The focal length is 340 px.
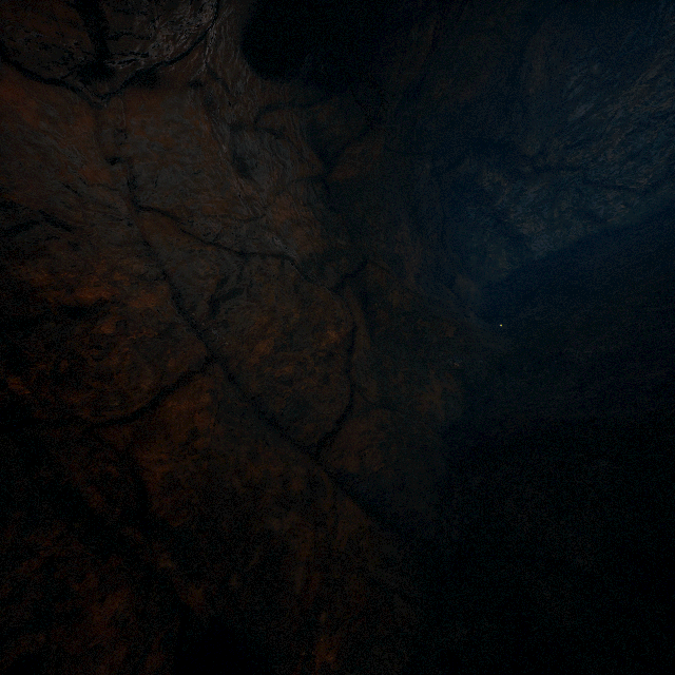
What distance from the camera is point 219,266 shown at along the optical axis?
343 cm

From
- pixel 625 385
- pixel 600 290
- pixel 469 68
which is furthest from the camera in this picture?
pixel 469 68

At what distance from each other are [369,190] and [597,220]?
5.88 m

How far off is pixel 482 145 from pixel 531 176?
1388 millimetres

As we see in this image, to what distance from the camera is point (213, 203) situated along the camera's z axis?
3.46 m

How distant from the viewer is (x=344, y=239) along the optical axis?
5.27 m

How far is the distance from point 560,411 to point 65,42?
4846 millimetres

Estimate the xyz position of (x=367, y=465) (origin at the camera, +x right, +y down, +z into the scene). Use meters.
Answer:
(0.29, 1.22, 3.21)

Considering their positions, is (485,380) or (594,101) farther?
(594,101)

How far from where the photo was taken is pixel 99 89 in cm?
258

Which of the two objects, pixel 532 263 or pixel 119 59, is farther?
pixel 532 263

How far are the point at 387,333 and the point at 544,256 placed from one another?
616 centimetres

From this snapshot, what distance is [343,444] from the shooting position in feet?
10.7

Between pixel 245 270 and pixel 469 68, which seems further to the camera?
pixel 469 68

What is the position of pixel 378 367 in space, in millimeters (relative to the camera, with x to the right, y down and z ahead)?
(540, 400, 4492)

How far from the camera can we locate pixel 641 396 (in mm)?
2945

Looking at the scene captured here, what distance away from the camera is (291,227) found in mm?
4531

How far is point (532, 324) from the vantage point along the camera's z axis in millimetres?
5770

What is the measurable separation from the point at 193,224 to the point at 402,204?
5.03m

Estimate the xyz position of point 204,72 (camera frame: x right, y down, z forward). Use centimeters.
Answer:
(-123, -245, 311)

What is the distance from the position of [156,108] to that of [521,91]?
7598 mm

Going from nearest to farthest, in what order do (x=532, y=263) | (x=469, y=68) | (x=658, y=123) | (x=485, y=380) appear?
(x=485, y=380)
(x=469, y=68)
(x=658, y=123)
(x=532, y=263)

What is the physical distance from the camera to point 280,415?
3303 mm
